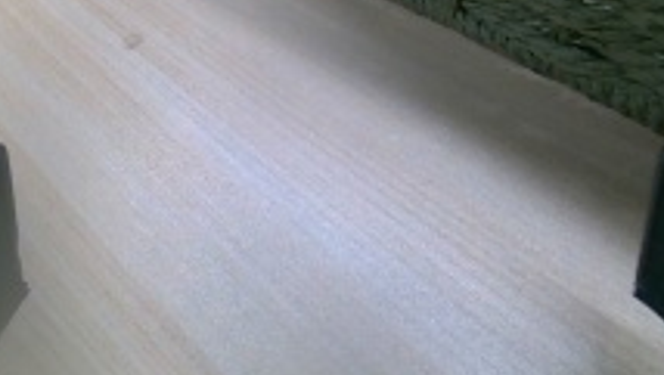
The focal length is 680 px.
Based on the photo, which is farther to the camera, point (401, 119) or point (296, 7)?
point (296, 7)

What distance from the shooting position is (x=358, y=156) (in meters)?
0.151

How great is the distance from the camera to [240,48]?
0.574ft

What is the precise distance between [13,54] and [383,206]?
4.86 inches

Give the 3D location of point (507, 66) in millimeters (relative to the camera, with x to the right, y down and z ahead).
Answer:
(39, -28, 156)

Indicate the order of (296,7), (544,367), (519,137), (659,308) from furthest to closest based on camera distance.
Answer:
(296,7) → (519,137) → (544,367) → (659,308)

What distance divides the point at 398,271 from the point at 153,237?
0.055 metres

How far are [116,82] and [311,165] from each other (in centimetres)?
6.4

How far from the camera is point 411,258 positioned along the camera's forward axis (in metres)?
0.137

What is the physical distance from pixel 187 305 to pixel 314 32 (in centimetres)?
7.6

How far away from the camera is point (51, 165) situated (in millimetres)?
167

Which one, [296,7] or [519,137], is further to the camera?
[296,7]

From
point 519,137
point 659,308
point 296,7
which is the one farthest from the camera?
point 296,7

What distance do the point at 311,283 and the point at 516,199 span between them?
4.4 centimetres

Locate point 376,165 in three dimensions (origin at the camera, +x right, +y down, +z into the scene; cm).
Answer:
(0.9, -0.5, 14.9)

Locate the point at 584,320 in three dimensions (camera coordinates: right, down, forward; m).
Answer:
(0.044, 0.023, 0.126)

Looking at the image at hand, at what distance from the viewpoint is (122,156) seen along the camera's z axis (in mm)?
164

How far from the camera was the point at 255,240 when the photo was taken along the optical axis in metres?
0.146

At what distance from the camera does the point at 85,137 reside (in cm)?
16.9

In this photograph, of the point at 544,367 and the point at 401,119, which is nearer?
the point at 544,367

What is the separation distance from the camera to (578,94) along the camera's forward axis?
0.149 meters

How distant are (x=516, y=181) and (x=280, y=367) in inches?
2.36

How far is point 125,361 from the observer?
0.450 feet
